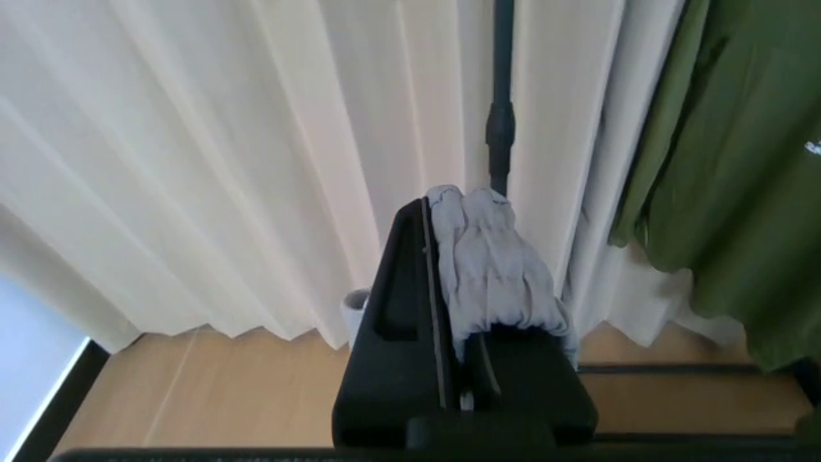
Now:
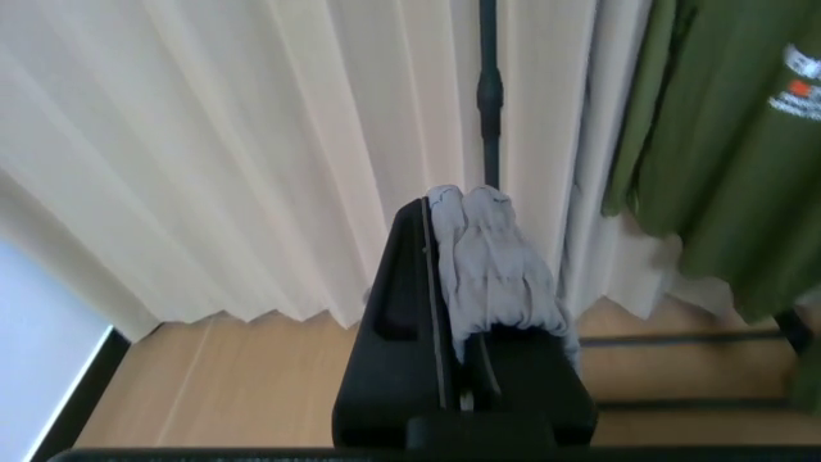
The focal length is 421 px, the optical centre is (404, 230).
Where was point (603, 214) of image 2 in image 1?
[610, 244]
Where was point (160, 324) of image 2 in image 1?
[142, 334]
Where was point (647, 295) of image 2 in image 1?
[651, 324]
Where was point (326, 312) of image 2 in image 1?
[314, 331]
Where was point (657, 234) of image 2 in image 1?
[667, 269]
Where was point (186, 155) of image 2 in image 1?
[167, 171]
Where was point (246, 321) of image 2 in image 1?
[231, 336]
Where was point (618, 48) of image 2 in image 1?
[639, 76]
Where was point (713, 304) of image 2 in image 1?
[720, 337]
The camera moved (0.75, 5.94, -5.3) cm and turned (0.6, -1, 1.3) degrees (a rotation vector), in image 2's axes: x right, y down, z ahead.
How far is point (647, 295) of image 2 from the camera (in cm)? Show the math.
Match in image 1: (651, 324)
Lens distortion: small
Without the rotation = (651, 324) rotated by (-0.6, 1, -1.3) degrees = (664, 324)
Disparity in y = 324 - 295 = 29 px
Pixels from centre = 324 - 230 = 94 px
Depth = (focal length * move down - pixels from centre * move ahead) / disparity = (421 * 5.94 - 94 * (-5.3)) / 29 = (2500.74 - (-498.2)) / 29 = 2998.94 / 29 = 103.4 cm
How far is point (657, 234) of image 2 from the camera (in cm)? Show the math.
Match in image 1: (667, 269)
Lens distortion: small
Without the rotation = (667, 269) rotated by (-0.6, 1, -1.3) degrees = (678, 268)
Disparity in y = 268 - 234 = 34 px
Pixels from centre = 268 - 230 = 38 px
Depth = (focal length * move down - pixels from centre * move ahead) / disparity = (421 * 5.94 - 38 * (-5.3)) / 34 = (2500.74 - (-201.4)) / 34 = 2702.14 / 34 = 79.5 cm
